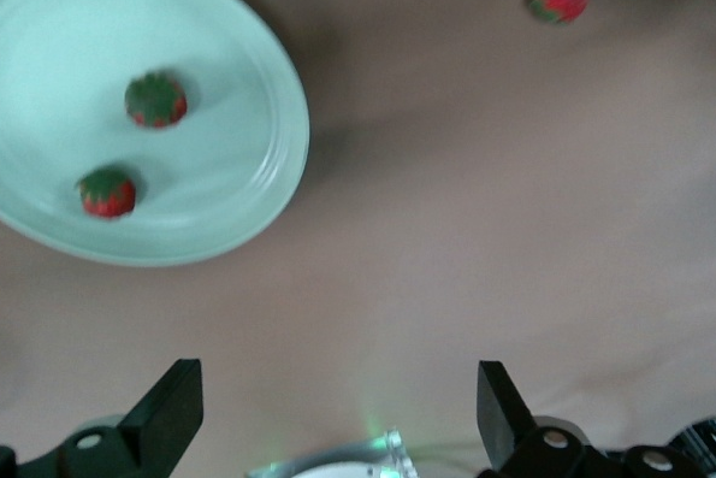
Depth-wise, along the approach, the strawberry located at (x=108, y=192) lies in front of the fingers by 4.9 in.
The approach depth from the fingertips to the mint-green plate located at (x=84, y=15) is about 3.5 in.
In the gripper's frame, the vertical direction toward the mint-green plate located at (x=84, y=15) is up.
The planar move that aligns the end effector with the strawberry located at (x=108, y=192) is 5.9 in to the left and 2.1 in up.
